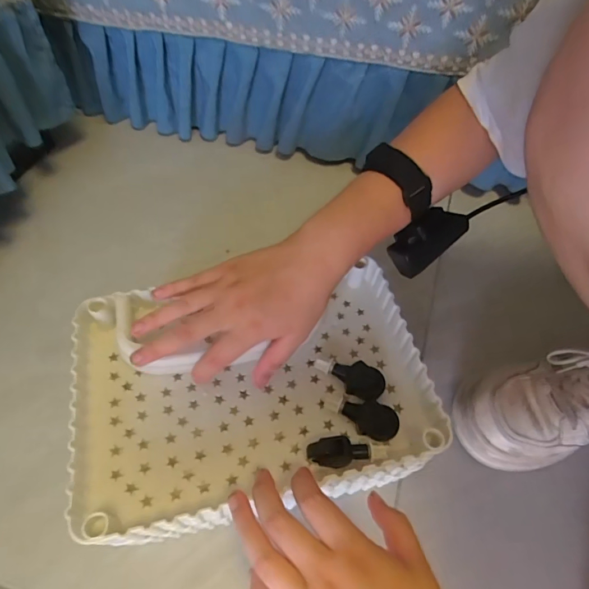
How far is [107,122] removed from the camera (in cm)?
73.2

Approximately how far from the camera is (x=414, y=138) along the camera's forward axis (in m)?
0.36

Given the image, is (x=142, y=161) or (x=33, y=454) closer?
(x=33, y=454)

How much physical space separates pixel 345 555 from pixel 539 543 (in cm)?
28.1

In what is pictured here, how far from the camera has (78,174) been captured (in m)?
0.63

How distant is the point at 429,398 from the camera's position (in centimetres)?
35.4

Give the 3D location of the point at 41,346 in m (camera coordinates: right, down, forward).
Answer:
(-0.295, 0.061, 0.492)

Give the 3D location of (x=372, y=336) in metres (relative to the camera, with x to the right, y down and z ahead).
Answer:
(0.076, 0.041, 0.410)

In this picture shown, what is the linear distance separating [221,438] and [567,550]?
36.0 centimetres

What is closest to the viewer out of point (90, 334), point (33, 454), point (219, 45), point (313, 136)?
point (90, 334)

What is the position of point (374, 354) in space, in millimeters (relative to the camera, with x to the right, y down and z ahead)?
(75, 56, 398)

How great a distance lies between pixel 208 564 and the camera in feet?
1.25

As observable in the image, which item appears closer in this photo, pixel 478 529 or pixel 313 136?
pixel 478 529

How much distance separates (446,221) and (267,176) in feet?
1.19

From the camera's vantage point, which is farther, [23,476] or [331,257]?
[23,476]

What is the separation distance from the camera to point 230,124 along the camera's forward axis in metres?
0.68

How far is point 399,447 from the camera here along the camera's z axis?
0.35m

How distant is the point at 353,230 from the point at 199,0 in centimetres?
41.2

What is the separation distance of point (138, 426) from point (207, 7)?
51.3 centimetres

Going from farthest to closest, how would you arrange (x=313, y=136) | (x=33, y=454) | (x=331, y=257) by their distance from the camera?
(x=313, y=136), (x=33, y=454), (x=331, y=257)

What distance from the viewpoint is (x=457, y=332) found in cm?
53.2

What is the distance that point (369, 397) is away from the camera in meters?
0.36

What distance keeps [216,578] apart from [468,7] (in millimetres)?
641
